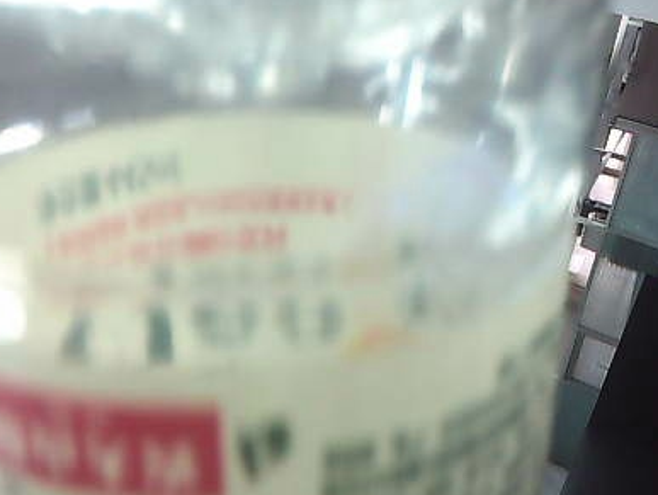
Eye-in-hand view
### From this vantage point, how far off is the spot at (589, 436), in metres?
1.243

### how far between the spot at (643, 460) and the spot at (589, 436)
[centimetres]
8.7

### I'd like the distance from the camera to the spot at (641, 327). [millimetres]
1453

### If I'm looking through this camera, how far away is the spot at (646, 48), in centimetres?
365.6

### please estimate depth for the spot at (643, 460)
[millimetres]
1208

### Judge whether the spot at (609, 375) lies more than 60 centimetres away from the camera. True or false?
true

